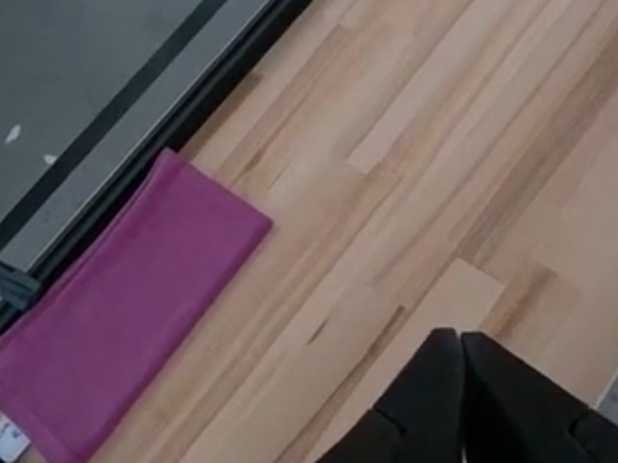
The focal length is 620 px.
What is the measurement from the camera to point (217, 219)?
49.2 centimetres

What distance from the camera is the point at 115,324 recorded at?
1.577 feet

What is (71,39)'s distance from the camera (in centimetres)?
199.7

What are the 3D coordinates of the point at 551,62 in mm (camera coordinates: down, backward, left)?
(-132, -465, -189)

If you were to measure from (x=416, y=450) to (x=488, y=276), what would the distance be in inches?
14.50

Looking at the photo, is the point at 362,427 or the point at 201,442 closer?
the point at 362,427

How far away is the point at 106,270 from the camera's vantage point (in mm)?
499

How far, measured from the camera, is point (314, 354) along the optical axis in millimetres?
432

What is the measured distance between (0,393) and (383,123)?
1.127ft

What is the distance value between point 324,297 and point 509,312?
13.2 centimetres

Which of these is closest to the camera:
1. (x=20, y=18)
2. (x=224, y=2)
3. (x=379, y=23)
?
(x=379, y=23)

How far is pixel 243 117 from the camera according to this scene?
53.5cm

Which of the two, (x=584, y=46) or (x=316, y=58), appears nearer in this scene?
(x=584, y=46)

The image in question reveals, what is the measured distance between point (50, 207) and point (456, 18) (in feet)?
4.860

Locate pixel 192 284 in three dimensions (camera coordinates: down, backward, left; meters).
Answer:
(0.039, -0.476, 0.084)

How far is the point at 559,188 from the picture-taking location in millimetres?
422

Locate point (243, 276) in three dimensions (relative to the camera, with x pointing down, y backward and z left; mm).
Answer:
(34, -474, 46)

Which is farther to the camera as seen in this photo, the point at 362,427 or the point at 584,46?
the point at 584,46

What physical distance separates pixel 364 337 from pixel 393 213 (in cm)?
9.5

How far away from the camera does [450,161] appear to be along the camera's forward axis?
45.8cm

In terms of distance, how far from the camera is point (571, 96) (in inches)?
17.62

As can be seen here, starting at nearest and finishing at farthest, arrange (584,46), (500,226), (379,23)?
(500,226) → (584,46) → (379,23)

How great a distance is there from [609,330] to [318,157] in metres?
0.252
